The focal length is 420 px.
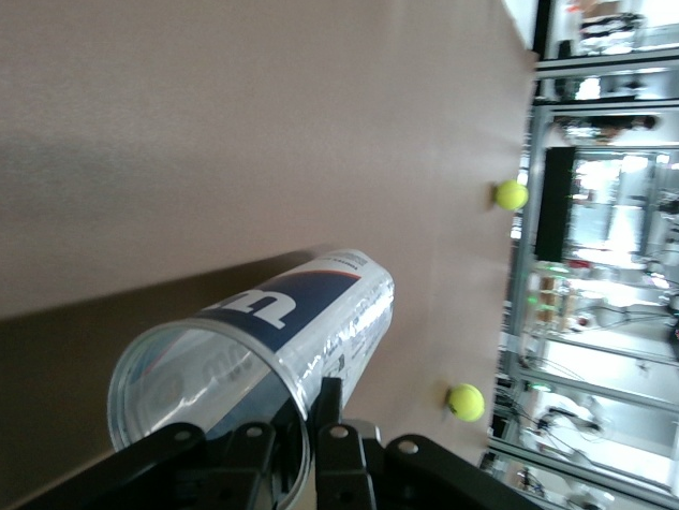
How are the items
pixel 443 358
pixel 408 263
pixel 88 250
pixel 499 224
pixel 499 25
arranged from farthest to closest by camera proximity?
pixel 499 224
pixel 499 25
pixel 443 358
pixel 408 263
pixel 88 250

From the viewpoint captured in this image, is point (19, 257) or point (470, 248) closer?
point (19, 257)

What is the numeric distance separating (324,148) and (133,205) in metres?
0.166

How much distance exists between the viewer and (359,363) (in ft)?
0.652

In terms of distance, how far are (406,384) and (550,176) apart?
1533 millimetres

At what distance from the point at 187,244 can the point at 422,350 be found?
0.458 m

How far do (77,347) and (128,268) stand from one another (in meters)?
0.040

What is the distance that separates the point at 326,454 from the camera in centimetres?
10.6

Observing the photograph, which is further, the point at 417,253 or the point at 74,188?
the point at 417,253

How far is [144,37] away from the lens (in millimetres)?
188

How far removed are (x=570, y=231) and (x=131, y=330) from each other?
1899 mm

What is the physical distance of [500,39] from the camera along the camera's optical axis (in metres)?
0.793

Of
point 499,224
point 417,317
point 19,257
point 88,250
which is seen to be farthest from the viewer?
point 499,224

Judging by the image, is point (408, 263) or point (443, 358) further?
point (443, 358)

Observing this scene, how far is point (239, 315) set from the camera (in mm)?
147

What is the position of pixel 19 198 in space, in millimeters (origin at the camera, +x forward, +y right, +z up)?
(154, -118, 21)

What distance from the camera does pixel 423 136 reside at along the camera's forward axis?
1.652ft

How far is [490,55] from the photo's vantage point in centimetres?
74.2

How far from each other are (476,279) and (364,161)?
58.3cm

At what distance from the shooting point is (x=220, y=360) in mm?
200

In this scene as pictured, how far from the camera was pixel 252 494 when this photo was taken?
8.6cm

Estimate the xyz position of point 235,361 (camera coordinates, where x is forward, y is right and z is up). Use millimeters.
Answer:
(207, -52, -53)

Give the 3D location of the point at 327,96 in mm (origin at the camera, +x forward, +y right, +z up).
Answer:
(320, -9, 122)
